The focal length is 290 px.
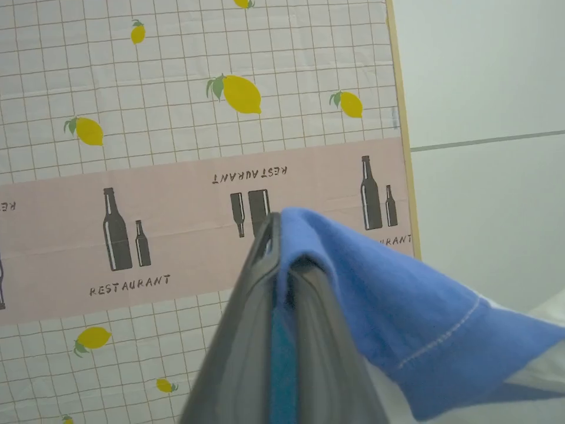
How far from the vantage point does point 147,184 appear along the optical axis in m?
0.60

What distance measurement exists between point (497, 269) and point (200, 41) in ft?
3.76

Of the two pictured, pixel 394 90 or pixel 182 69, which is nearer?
pixel 182 69

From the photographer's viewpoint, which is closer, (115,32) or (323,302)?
(323,302)

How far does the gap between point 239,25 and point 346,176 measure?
0.42 metres

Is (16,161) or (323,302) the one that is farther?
(16,161)

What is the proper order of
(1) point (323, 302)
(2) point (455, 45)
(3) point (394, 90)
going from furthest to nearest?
(2) point (455, 45) → (3) point (394, 90) → (1) point (323, 302)

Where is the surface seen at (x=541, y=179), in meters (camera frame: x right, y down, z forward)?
(0.905, -0.112, 1.007)

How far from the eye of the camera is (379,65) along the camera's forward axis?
674 mm

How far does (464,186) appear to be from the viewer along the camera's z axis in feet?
3.12

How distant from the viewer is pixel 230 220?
2.115 feet

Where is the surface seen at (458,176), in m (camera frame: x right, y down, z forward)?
(0.571, -0.117, 0.944)

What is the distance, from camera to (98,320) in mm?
611

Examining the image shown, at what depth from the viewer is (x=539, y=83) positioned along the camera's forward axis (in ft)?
3.20

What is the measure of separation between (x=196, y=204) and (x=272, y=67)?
350 mm

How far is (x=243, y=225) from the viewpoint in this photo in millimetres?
651

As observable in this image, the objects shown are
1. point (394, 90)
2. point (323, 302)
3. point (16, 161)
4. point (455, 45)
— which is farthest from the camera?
point (455, 45)

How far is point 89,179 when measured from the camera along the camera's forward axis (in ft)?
1.91

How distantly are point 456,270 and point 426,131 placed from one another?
46.7 centimetres

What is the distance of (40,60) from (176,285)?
0.55 m

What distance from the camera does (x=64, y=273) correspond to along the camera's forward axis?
58.9 centimetres

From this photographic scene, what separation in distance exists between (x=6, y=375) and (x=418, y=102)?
129.1cm

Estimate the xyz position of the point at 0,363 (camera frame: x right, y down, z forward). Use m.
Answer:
(-0.616, 0.332, 0.580)
